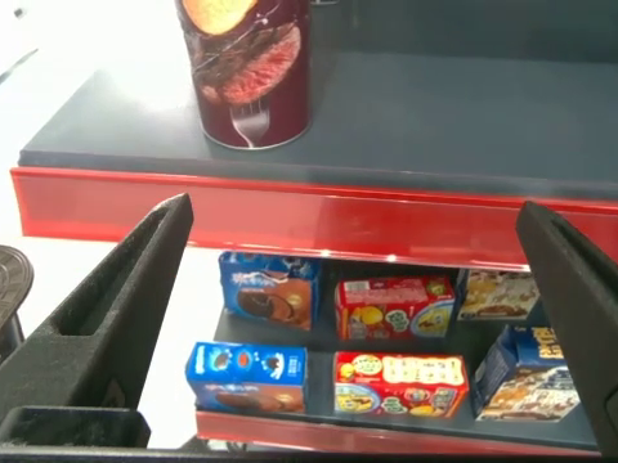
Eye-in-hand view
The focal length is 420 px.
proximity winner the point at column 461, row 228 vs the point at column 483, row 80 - the point at column 461, row 228
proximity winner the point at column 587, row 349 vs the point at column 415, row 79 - the point at column 587, row 349
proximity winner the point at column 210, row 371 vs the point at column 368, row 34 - the point at column 368, row 34
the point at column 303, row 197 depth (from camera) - 230 millimetres
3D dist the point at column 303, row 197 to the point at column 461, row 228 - 88 millimetres
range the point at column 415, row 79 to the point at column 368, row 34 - 73 millimetres
